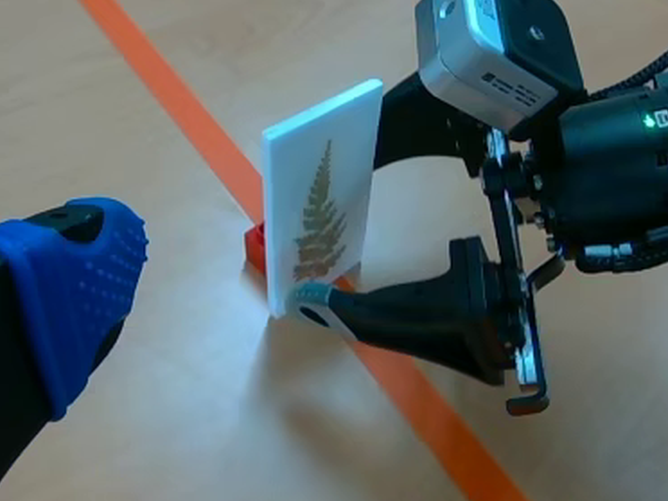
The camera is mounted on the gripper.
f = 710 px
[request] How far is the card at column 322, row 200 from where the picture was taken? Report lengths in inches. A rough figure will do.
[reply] Maybe 11 in.
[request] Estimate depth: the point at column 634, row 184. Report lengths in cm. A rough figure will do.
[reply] It's 22 cm away.
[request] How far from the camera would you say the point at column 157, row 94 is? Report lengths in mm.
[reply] It's about 396 mm away.
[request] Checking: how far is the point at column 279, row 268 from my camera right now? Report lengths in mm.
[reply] It's 288 mm away.
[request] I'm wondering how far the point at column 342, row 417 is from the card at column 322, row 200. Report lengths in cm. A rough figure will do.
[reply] Around 10 cm, point to point.
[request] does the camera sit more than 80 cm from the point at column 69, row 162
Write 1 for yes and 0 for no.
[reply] 0
